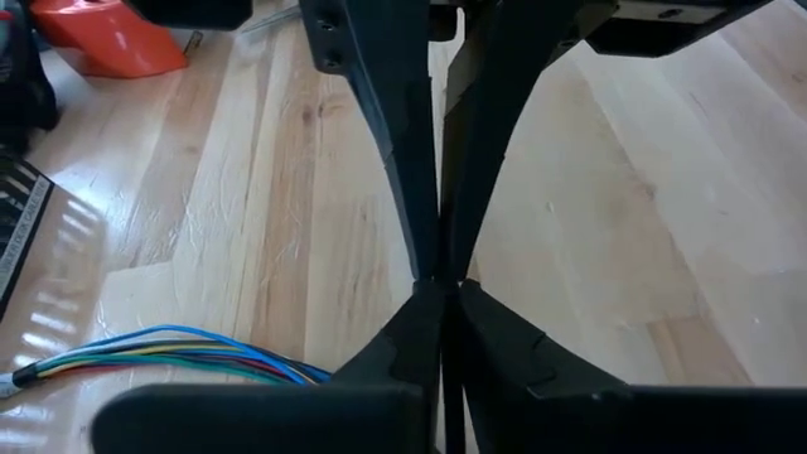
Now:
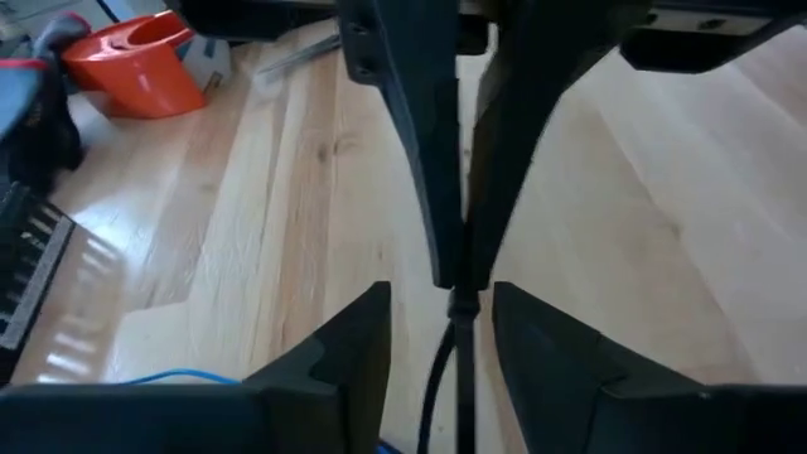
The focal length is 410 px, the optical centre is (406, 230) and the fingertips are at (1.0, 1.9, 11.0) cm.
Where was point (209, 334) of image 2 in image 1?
[194, 293]
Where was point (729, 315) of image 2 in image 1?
[695, 273]
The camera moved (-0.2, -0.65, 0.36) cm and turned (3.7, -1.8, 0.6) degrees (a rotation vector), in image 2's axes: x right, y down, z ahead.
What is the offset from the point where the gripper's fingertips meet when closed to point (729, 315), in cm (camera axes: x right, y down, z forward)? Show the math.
Match in image 1: (695, 273)
Lens distortion: small, but the point shifts too little to triangulate reliably
Depth by eye ~ 16.3 cm
Right of the camera ~ 13.0 cm
Down from the camera ~ 3.4 cm
From the fingertips = (right, down, depth) - fingertips = (13.0, 3.4, 16.3) - (1.0, 1.9, 11.0) = (12.0, 1.5, 5.3) cm
If I closed now, would that point be between the fingertips? no
